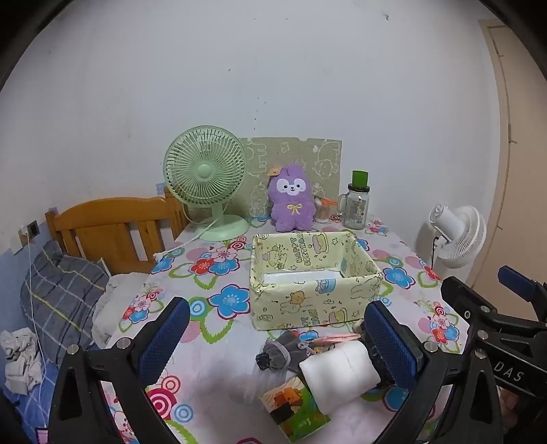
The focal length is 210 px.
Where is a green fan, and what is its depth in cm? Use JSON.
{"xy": [207, 178], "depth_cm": 47.5}
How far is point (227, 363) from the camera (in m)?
0.26
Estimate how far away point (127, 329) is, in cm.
28.6
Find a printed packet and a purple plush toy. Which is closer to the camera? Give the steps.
Printed packet: pixel (295, 414), depth ~ 16.7 cm
Purple plush toy: pixel (292, 202), depth ~ 62.8 cm
Depths: 16.7 < 62.8
Closer to the camera: printed packet
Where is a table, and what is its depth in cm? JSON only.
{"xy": [212, 392], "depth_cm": 21.3}
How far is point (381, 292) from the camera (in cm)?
38.0
